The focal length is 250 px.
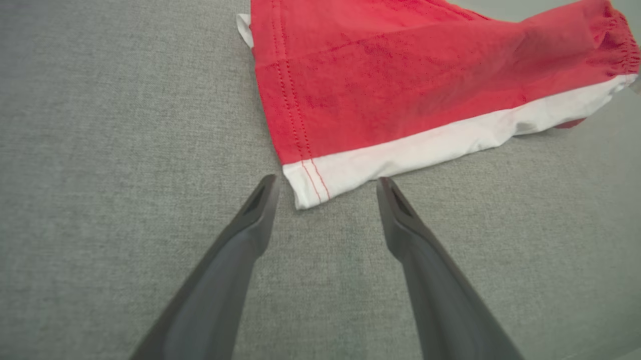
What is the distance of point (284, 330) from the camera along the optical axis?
0.10 metres

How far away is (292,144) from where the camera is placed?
0.12 meters

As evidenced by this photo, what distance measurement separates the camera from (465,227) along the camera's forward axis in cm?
14.3

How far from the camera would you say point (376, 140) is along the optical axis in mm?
139

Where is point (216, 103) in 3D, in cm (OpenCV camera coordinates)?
(-5.7, -3.8, 13.5)

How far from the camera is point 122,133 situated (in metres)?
0.12

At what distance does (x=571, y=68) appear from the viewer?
18.4 centimetres

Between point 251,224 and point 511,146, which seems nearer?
point 251,224

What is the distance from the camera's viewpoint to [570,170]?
19.3cm

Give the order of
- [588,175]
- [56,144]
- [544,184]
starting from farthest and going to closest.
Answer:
[588,175], [544,184], [56,144]

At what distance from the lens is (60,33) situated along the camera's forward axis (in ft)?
0.43

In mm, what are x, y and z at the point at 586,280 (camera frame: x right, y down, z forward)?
(183, 75, 155)

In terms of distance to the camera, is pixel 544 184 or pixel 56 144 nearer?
pixel 56 144

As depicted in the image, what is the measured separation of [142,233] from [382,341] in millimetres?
117

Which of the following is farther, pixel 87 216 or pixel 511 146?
pixel 511 146

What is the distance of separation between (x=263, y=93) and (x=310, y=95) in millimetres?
24

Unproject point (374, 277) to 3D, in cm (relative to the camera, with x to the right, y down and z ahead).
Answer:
(2.7, 5.2, 11.9)

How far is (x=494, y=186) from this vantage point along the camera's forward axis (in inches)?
6.32

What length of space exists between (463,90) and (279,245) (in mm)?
144

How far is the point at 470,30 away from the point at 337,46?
78mm

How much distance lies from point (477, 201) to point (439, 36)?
0.10 metres

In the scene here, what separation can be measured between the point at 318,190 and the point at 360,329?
67 millimetres

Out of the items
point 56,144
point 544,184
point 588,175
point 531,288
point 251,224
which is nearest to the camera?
point 251,224
